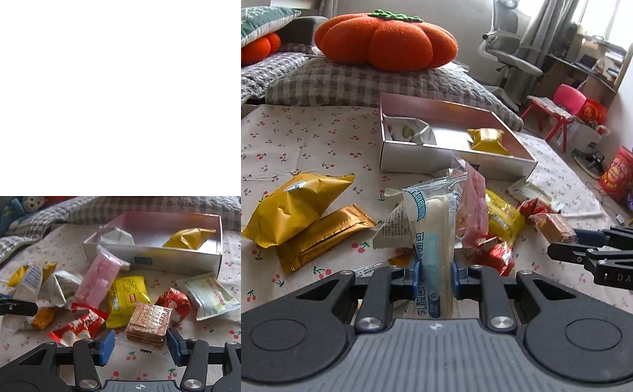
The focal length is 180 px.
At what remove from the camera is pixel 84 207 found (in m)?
0.557

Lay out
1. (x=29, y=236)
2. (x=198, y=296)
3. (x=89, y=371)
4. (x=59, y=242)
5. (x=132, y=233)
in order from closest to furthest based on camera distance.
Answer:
(x=89, y=371) → (x=198, y=296) → (x=132, y=233) → (x=59, y=242) → (x=29, y=236)

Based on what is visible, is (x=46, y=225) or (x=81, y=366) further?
(x=46, y=225)

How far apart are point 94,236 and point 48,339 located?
231 mm

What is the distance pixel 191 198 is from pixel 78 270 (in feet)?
1.187

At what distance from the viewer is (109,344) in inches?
4.33

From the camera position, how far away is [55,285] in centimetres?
24.2

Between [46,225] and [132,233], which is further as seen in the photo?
[46,225]

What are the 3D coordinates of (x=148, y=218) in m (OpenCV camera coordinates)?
(0.073, -0.200, 0.442)

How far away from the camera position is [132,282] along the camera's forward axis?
0.823 feet

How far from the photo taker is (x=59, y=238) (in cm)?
53.7

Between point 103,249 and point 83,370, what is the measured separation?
0.221 m

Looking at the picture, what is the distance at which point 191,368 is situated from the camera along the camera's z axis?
65 millimetres

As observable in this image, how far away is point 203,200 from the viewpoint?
15.86 inches

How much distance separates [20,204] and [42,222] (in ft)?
0.846

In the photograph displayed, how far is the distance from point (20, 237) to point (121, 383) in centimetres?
62.7

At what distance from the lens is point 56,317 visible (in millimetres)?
268

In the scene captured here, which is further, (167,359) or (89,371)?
(167,359)

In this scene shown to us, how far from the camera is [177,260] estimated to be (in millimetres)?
266

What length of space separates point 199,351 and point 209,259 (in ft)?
0.660

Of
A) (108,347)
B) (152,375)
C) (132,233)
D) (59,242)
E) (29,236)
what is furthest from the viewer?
(29,236)

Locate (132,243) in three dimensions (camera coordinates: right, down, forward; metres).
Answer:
(0.022, -0.099, 0.340)

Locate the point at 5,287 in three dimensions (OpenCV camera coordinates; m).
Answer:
(-0.294, -0.014, 0.385)
